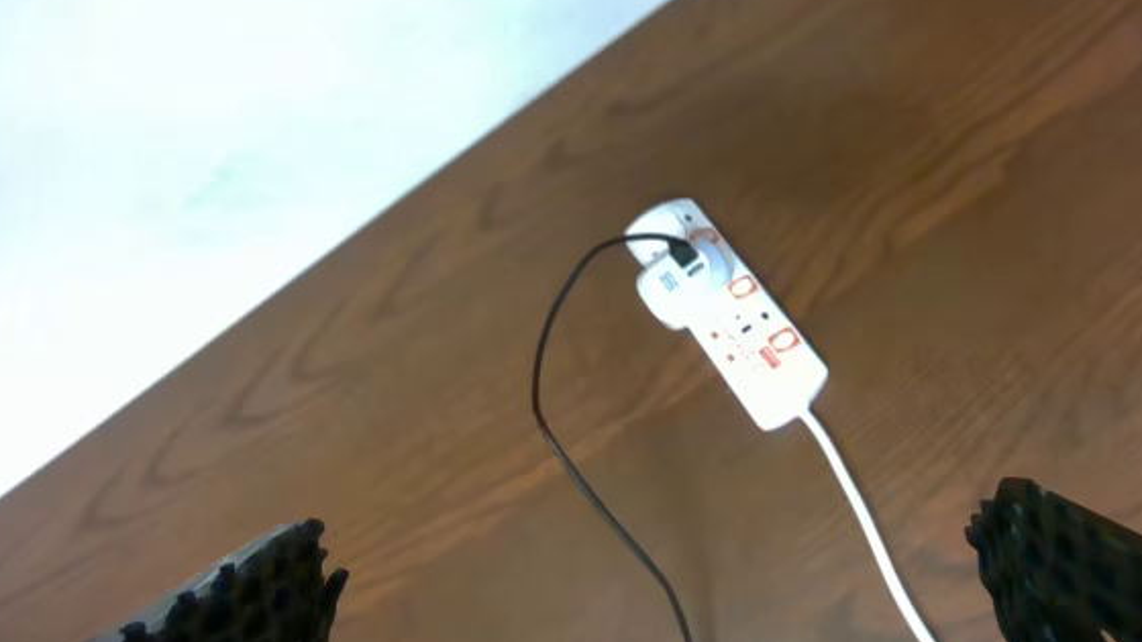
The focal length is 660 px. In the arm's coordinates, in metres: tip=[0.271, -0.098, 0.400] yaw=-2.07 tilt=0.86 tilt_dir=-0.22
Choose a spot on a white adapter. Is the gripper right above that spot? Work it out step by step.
White adapter: pixel (704, 296)
Going straight down, the gripper lands at: (813, 579)
Error right in the image ~ -0.058 m
Error up in the image ~ 0.198 m
Image right, in the arm's axes = (cos(yaw), sin(yaw)) = (cos(-2.07), sin(-2.07)) = (-0.479, -0.878)
Image up, in the arm's axes = (-sin(yaw), cos(yaw)) = (0.878, -0.479)
Move = error right * image right + error up * image up = -0.058 * (-0.479, -0.878) + 0.198 * (0.878, -0.479) = (0.202, -0.044) m
Target = tip + move = (0.271, -0.098) + (0.202, -0.044) = (0.473, -0.142) m
Distance to move = sqrt(0.202**2 + (-0.044)**2) = 0.207 m
Lined up (within 0.02 m)? 0.207 >= 0.02, so no
